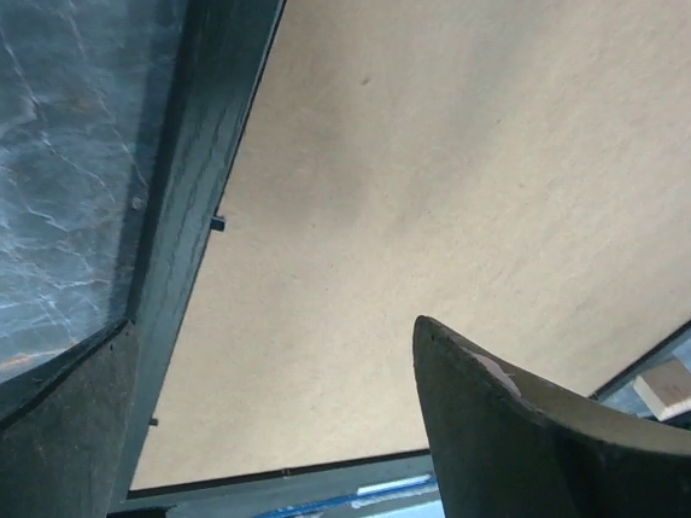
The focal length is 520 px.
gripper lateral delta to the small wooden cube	29 cm right
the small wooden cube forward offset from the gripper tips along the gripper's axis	8 cm
